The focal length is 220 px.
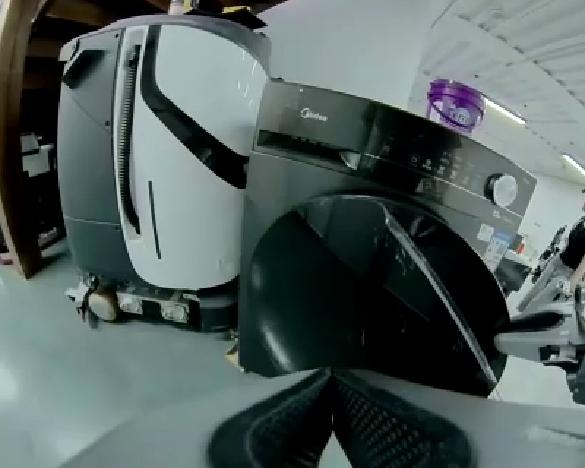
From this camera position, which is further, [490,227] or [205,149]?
[205,149]

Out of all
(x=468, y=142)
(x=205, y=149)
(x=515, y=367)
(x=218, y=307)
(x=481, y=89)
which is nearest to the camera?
(x=468, y=142)

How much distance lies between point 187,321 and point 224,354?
7.65 inches

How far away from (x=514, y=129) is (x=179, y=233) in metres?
5.383

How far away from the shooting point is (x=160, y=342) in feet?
2.475

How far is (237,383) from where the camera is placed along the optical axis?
658 millimetres

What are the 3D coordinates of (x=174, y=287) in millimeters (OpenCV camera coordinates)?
(-404, 171, 711)

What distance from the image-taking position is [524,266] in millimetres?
697

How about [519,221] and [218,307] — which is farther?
[218,307]

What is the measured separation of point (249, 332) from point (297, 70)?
175.0 cm

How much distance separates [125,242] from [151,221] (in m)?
0.127

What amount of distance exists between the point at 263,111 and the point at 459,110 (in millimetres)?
484

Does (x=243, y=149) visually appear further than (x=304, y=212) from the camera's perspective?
Yes

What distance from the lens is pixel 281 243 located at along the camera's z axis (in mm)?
419

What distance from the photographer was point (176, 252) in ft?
2.182

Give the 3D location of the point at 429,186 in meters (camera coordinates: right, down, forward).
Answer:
(0.242, -0.093, 0.352)

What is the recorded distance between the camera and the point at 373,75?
160.4cm

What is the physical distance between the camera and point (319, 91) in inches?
13.94

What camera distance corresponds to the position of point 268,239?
42.8cm

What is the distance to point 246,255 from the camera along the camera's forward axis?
503 mm

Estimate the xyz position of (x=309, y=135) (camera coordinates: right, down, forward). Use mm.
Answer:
(26, -175, 382)

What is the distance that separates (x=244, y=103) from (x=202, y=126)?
0.452ft

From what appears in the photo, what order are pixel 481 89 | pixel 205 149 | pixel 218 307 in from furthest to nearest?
1. pixel 481 89
2. pixel 218 307
3. pixel 205 149
